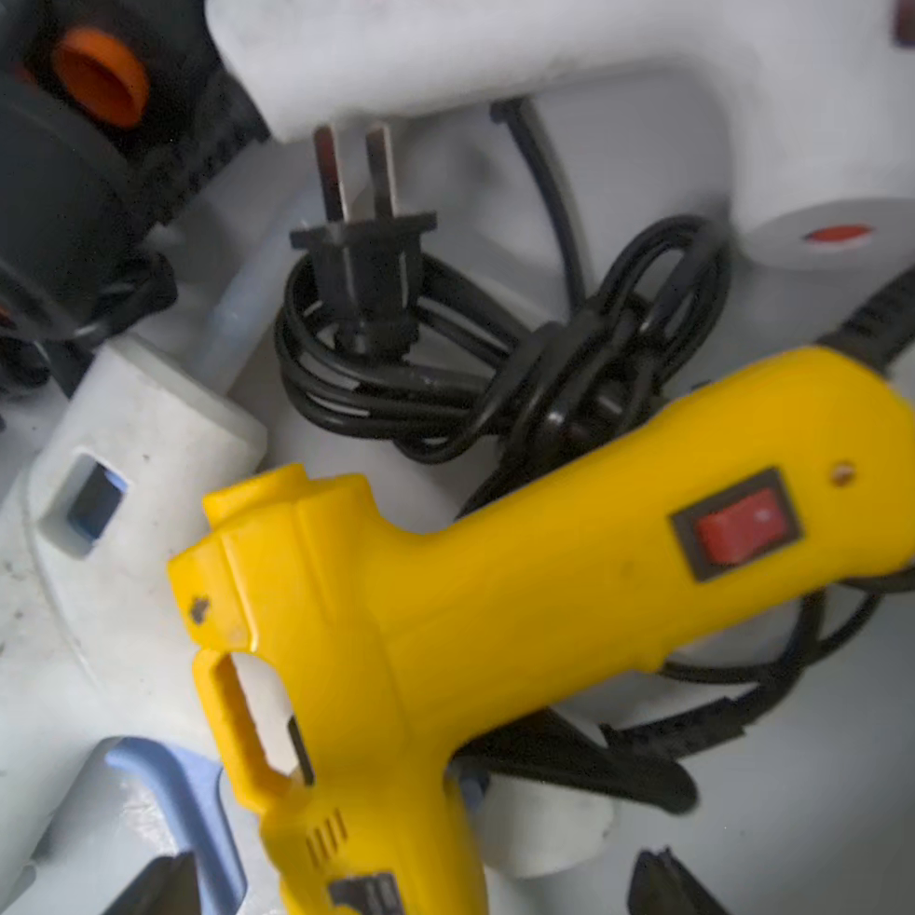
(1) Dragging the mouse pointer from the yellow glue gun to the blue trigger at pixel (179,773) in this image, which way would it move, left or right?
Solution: left
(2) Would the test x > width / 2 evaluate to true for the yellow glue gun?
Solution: yes
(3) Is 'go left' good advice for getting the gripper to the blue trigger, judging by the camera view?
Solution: yes
